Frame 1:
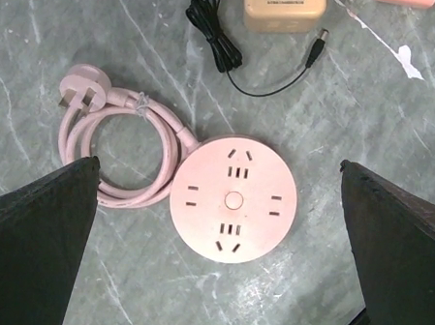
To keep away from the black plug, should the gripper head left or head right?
left
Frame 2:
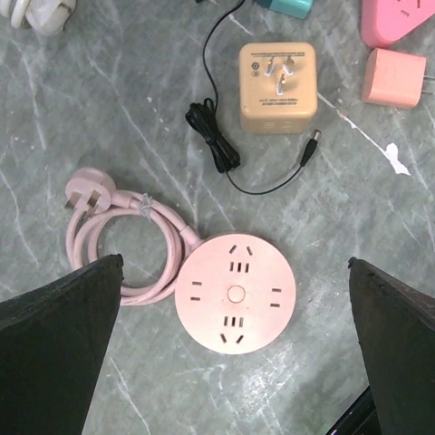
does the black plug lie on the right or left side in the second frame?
right
